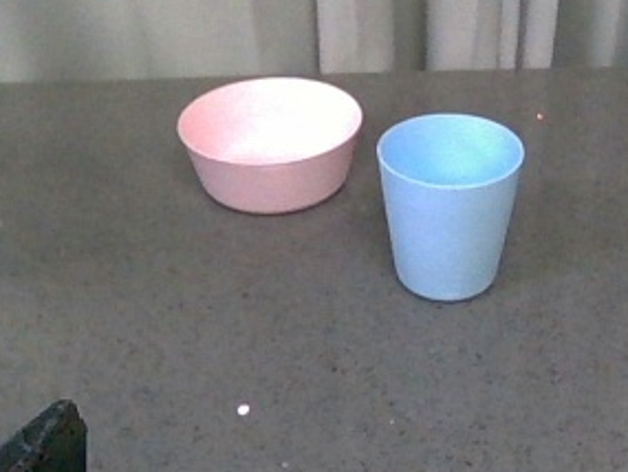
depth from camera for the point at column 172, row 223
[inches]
about 22.2 in
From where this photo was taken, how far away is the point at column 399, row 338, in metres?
about 0.463 m
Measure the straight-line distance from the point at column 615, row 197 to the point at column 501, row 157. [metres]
about 0.134 m
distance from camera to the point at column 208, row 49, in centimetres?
about 74.8 cm
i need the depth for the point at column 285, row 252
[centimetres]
about 53.1 cm
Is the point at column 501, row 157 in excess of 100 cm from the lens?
no
